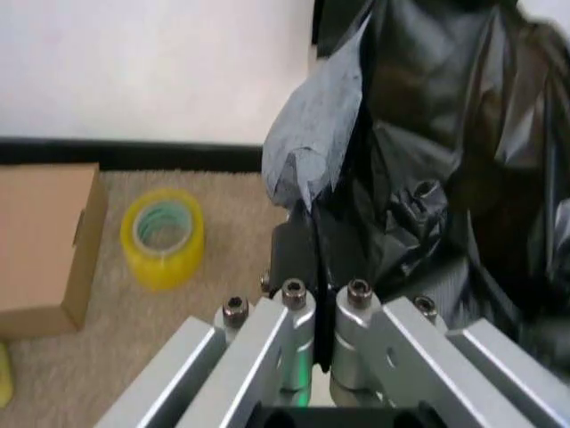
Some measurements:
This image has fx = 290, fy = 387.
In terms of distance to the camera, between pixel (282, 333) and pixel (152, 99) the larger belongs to pixel (152, 99).
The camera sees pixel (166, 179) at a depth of 55 centimeters.
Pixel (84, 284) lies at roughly 40 centimeters from the camera.
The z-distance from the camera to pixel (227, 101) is 50 centimeters.
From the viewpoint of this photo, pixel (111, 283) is 43 centimeters away.
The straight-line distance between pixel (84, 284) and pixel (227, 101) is 31 centimeters.
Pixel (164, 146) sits 53 centimeters from the camera.
